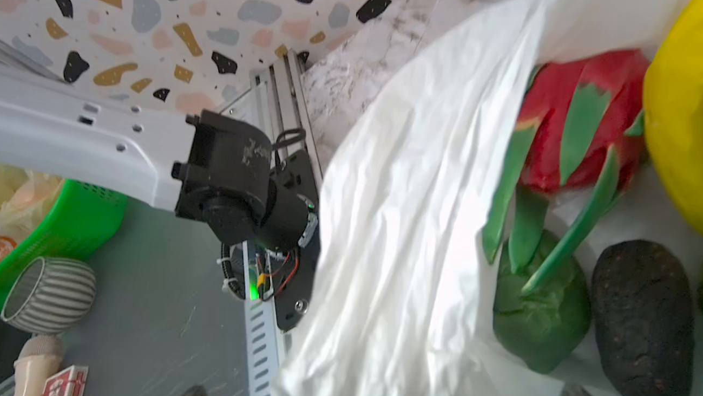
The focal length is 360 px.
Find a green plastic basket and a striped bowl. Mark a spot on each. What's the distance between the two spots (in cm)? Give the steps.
Green plastic basket: at (80, 224), depth ≈ 53.1 cm
Striped bowl: at (51, 297), depth ≈ 49.6 cm
Gap in the image plane ≈ 9.1 cm
Depth gap = 53.1 − 49.6 = 3.5 cm
Straight-line distance = √(gap in the image plane² + depth gap²) = √(9.1² + 3.5²) = 9.7 cm
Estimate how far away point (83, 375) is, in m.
0.476
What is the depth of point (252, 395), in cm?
34.7
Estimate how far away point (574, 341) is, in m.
0.219
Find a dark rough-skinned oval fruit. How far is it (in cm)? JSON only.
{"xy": [639, 283], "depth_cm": 20.1}
